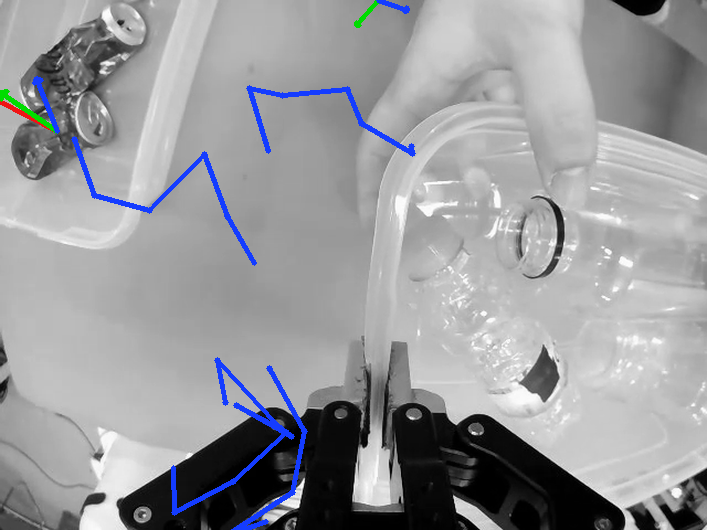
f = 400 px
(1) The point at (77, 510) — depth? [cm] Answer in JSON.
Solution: {"estimate_cm": 161.2}
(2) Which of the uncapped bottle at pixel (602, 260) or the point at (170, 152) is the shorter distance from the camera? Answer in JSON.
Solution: {"estimate": "uncapped bottle at pixel (602, 260)"}
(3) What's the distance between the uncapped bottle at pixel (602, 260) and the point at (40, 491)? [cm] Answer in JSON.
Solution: {"estimate_cm": 281.4}
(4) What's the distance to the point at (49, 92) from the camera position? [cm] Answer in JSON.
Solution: {"estimate_cm": 27.0}
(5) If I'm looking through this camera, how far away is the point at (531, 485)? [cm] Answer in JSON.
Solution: {"estimate_cm": 8.5}
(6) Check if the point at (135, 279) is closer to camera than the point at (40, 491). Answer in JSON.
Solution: {"estimate": true}
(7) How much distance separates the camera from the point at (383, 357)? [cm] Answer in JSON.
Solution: {"estimate_cm": 14.3}
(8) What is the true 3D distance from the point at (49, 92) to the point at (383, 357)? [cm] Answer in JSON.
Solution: {"estimate_cm": 37.8}
